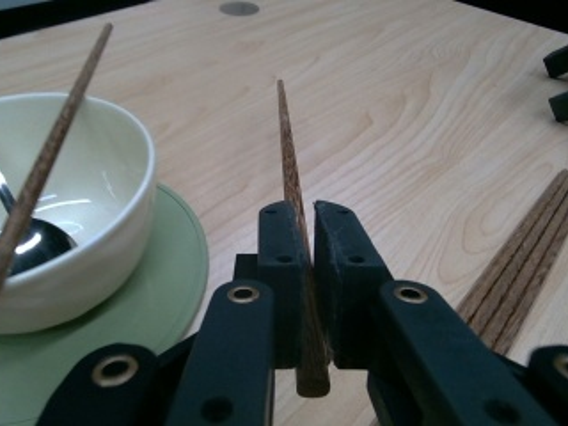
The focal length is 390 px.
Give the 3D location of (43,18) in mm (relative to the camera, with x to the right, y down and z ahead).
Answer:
(-1087, -879, 1675)

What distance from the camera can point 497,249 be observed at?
0.773 ft

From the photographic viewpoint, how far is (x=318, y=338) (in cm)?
8.9

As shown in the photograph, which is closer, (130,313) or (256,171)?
(130,313)

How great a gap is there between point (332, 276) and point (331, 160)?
208 millimetres

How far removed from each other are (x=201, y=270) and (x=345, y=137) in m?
0.161

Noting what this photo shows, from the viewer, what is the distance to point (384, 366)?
0.074 meters

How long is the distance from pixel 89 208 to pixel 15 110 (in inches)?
2.40

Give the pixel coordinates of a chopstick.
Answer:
(290, 151)

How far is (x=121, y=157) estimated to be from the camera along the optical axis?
0.195 m

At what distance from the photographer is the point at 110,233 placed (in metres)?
0.134

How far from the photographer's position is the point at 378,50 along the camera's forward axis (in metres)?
0.414

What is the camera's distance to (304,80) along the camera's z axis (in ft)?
1.176

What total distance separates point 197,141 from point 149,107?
2.47 inches

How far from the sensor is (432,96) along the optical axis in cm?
35.3

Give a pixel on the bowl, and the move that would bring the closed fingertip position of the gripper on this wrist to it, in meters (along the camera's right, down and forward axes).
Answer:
(77, 279), offset (-0.078, 0.016, 0.021)

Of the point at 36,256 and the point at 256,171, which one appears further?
the point at 256,171

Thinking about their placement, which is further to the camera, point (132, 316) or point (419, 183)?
point (419, 183)

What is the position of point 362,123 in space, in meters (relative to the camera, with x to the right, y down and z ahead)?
(0.064, -0.073, 0.316)
